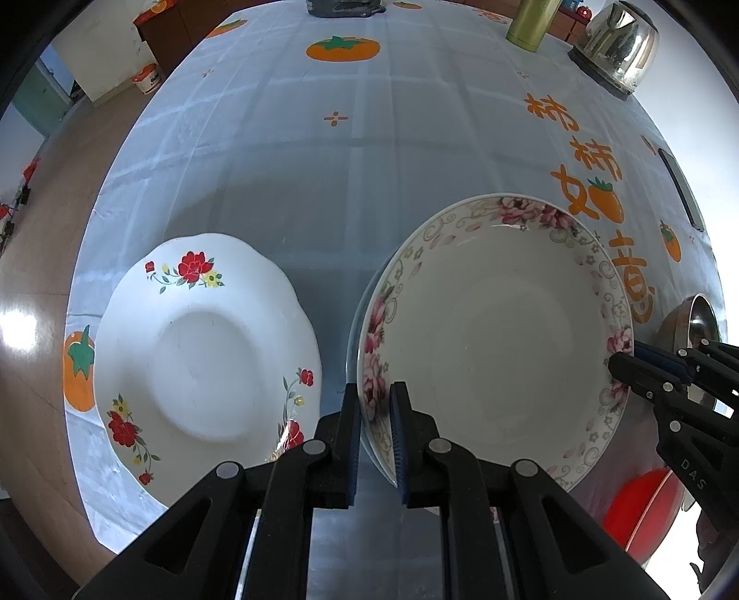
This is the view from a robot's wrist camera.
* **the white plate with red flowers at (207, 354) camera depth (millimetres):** 159
